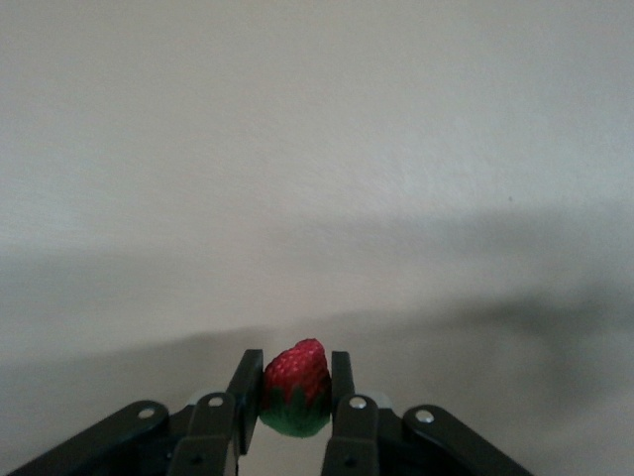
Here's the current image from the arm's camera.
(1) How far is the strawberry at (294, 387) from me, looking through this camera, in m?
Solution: 0.136 m.
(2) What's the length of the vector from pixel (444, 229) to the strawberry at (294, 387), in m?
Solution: 0.155 m.
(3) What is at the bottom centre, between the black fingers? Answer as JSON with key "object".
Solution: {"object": "strawberry"}
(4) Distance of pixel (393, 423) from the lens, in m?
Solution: 0.114 m.
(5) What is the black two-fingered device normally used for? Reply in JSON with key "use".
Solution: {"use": "gripping and holding objects"}
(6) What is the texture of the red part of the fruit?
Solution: The red part has a bumpy, dimpled surface.
